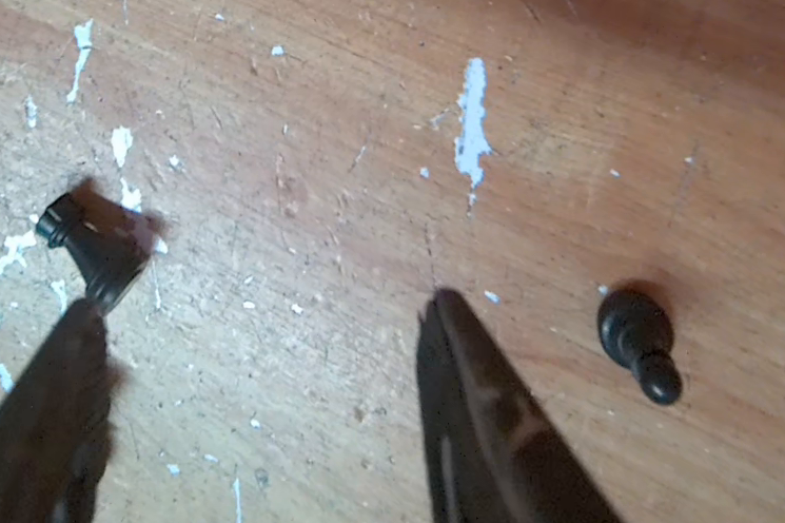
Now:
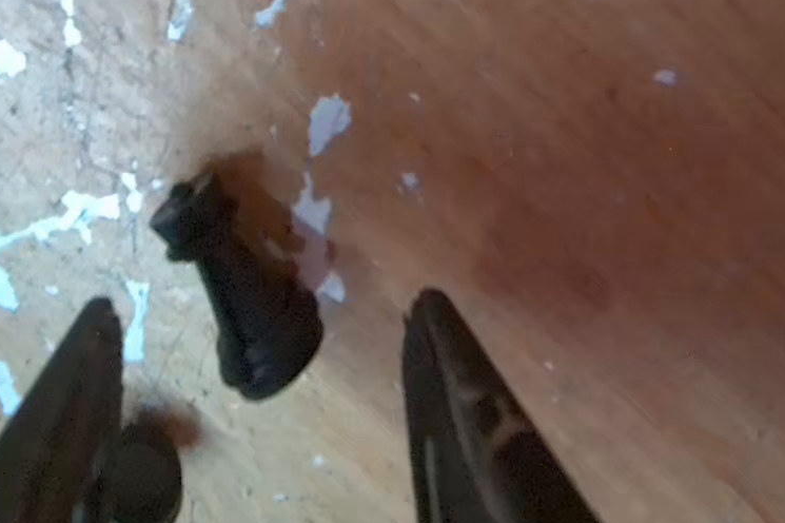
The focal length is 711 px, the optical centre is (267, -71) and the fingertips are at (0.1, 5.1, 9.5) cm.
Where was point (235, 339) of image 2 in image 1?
[90, 287]
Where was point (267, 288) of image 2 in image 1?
[116, 256]
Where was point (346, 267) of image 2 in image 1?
[161, 229]
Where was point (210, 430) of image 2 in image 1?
[125, 368]
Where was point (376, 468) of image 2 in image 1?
[224, 359]
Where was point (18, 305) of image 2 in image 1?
out of view
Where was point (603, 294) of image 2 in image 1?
[301, 192]
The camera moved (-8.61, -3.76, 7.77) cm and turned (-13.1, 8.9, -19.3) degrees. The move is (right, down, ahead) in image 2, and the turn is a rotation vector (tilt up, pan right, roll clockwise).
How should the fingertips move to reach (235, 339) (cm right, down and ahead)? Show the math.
Match in image 1: (90, 287)
Lens distortion: small
Without the rotation = (90, 287) rotated by (13.1, -8.9, 19.3) degrees = (-96, 26)
Shift in x = -96 - 235 = -331 px
Pixels from centre = -96 - 267 = -363 px
Depth = (focal length * move right - pixels from centre * move ahead) / shift = (711 * (-8.61) - (-363) * 7.77) / (-331) = (-6121.71 - (-2820.51)) / (-331) = -3301.2 / (-331) = 10.0 cm
Right of the camera: about -0.4 cm
Down from the camera: about 5.4 cm
Offset = (right, down, depth) - fingertips = (-0.4, 5.4, 10.0) - (0.1, 5.1, 9.5) = (-0.5, 0.3, 0.5) cm
Would the fingertips close on that exact spot? yes
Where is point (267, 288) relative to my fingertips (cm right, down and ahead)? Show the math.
Match in image 1: (116, 256)
Lens distortion: small
Without the rotation = (116, 256) rotated by (13.1, -8.9, 19.3) degrees = (-62, 6)
Shift in x = -62 - 267 = -329 px
Pixels from centre = -62 - 267 = -329 px
Depth = (focal length * move right - pixels from centre * move ahead) / shift = (711 * (-8.61) - (-329) * 7.77) / (-329) = (-6121.71 - (-2556.33)) / (-329) = -3565.38 / (-329) = 10.8 cm
Right of the camera: about 0.0 cm
Down from the camera: about 5.1 cm
Offset = (right, down, depth) - fingertips = (0.0, 5.1, 10.8) - (0.1, 5.1, 9.5) = (-0.1, 0.0, 1.3) cm
Would the fingertips close on that exact spot? maybe
